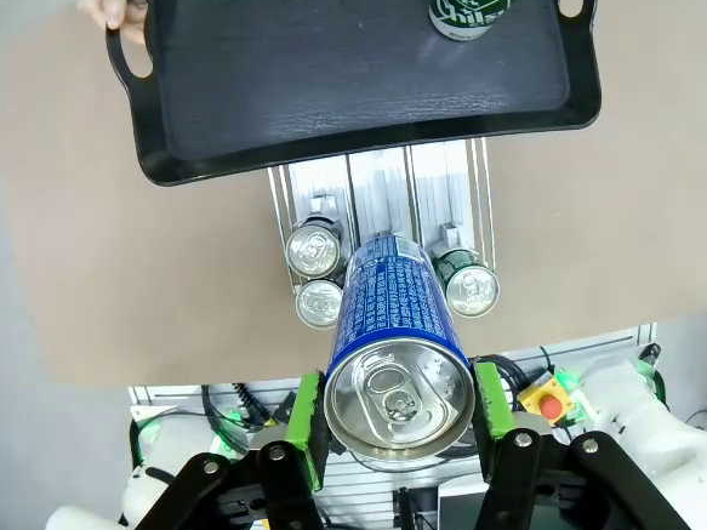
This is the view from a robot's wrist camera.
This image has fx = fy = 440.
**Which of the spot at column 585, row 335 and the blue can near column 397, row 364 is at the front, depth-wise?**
the blue can near column 397, row 364

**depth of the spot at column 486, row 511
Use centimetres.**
8.5 cm

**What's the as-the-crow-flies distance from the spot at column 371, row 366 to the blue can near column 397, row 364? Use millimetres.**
8 mm

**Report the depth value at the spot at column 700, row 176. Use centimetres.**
49.8 cm

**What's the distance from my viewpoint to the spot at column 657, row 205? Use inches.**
20.2 in

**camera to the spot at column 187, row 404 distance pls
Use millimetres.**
781 mm

